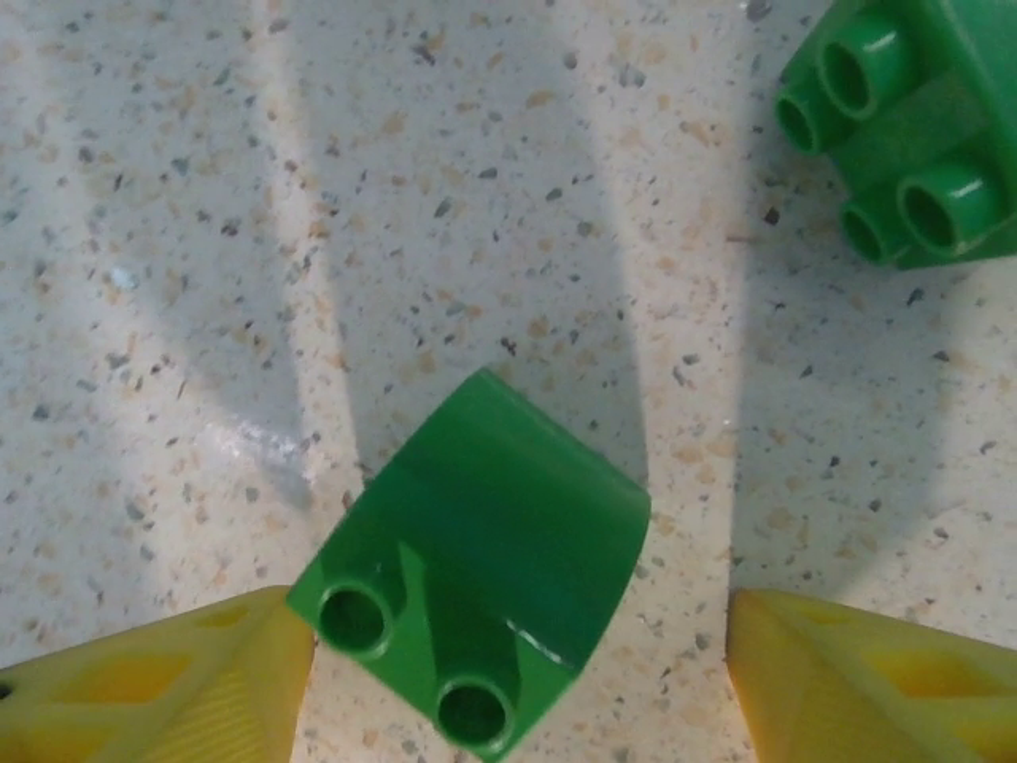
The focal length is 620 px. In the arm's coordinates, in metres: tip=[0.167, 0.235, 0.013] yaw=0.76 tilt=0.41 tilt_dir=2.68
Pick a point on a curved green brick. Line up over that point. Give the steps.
Curved green brick: at (487, 557)
Where the gripper would land: (520, 619)
Error right in the image ≈ 0.000 m
Error up in the image ≈ 0.017 m
Image right, in the arm's axes = (cos(yaw), sin(yaw)) = (cos(0.76), sin(0.76)) = (0.725, 0.689)
Image up, in the arm's axes = (-sin(yaw), cos(yaw)) = (-0.689, 0.725)
Move = error right × image right + error up × image up = 0.000 × (0.725, 0.689) + 0.017 × (-0.689, 0.725) = (-0.012, 0.012) m
Target = tip + move = (0.167, 0.235) + (-0.012, 0.012) = (0.155, 0.247) m
Length of the move = √((-0.012)² + 0.012²) = 0.017 m
Lined up before moving (within 0.02 m)? 0.017 < 0.02, so yes
